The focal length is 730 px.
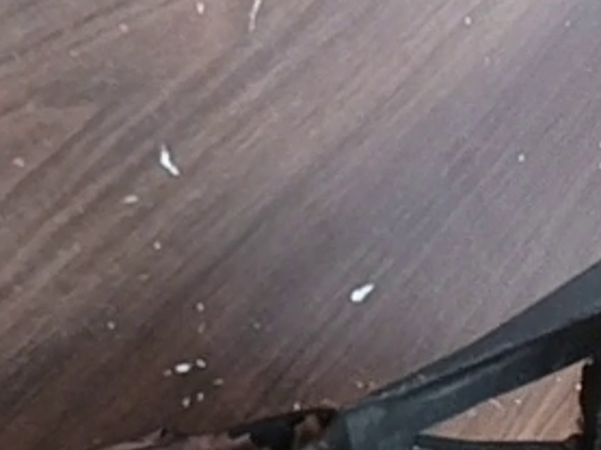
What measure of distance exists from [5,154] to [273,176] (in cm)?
7.7

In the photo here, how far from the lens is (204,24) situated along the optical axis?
21.7 centimetres

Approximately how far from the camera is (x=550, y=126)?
292 mm

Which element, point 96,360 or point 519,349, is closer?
point 519,349

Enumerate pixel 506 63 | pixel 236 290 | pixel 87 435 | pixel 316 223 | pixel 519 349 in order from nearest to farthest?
1. pixel 519 349
2. pixel 87 435
3. pixel 236 290
4. pixel 316 223
5. pixel 506 63

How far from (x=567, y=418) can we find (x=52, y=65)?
0.687 feet

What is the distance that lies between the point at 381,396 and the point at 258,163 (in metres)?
0.09

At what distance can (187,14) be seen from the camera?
215mm

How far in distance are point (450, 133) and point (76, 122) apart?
0.13 m

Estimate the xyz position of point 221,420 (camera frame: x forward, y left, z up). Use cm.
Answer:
(18.1, 2.0, -5.0)

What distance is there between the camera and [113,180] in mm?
186

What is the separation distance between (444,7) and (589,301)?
0.562 ft

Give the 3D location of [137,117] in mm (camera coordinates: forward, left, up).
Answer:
(196, 45, 30)

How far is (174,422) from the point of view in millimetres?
175

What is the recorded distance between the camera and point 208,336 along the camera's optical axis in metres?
0.19

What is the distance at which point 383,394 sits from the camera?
0.486 feet

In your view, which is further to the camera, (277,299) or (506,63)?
(506,63)

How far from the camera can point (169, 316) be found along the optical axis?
183 millimetres

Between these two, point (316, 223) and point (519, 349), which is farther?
point (316, 223)

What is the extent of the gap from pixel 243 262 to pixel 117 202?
0.125 ft

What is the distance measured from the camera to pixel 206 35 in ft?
0.71

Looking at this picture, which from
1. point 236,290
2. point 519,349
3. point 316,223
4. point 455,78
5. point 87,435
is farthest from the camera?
point 455,78

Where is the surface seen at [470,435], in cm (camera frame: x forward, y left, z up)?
(22.1, -5.5, -6.6)
